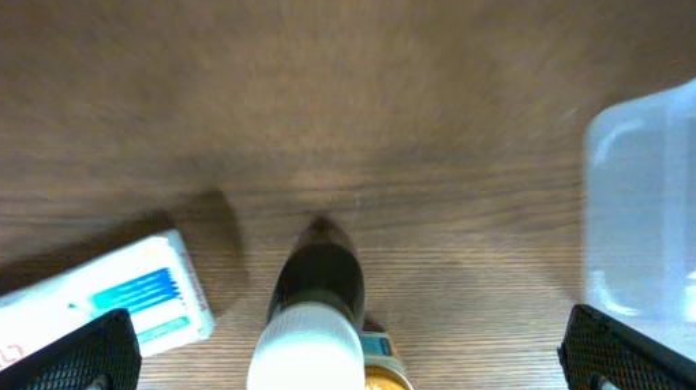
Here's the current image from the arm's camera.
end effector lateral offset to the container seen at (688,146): Right 17.3 centimeters
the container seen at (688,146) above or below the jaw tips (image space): Above
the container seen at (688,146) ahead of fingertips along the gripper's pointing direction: 14.0 centimeters
